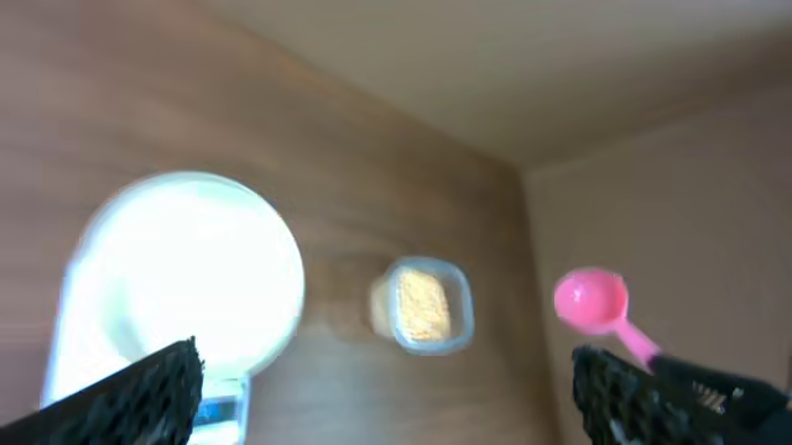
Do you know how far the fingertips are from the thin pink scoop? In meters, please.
0.415 metres, roughly.
